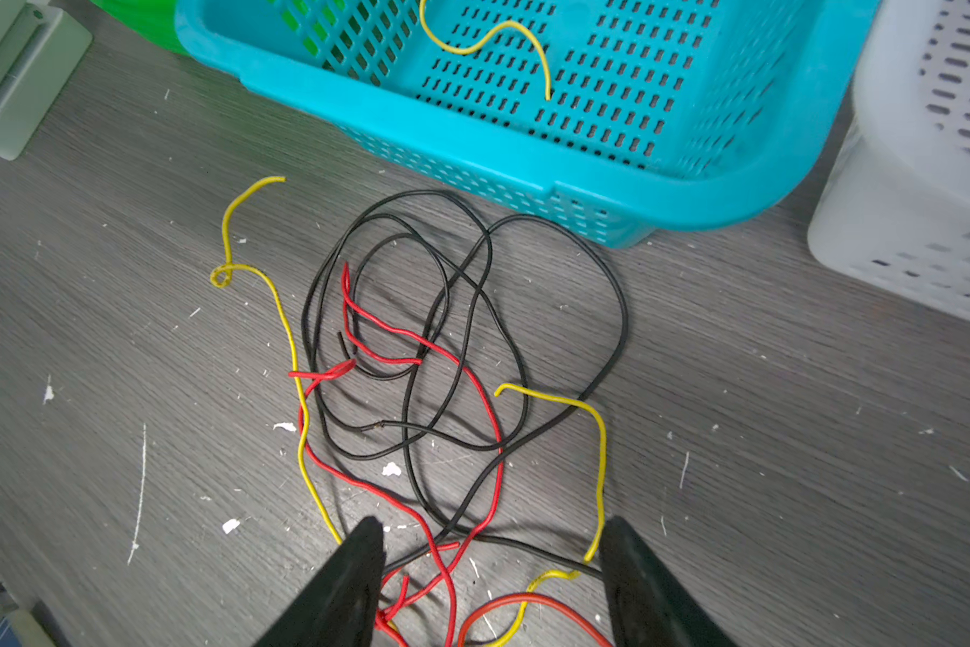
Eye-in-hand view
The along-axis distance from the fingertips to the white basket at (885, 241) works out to 2.8 inches.
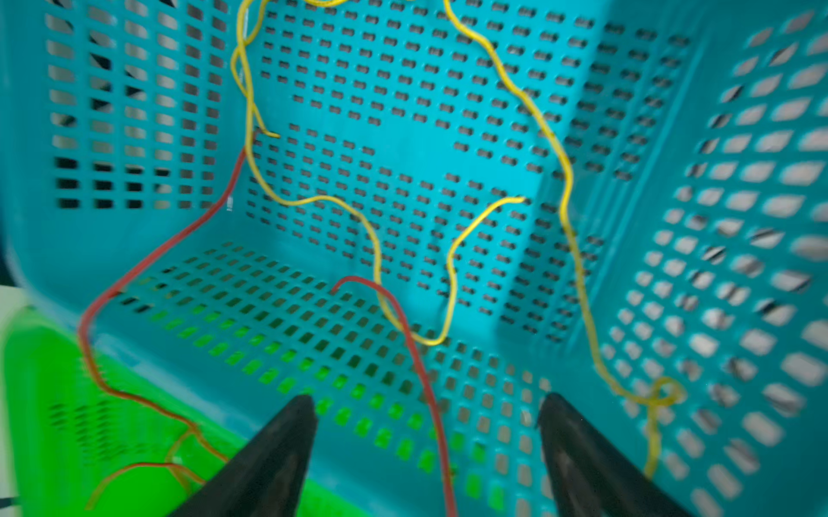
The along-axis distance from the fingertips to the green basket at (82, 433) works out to 3.3 inches.
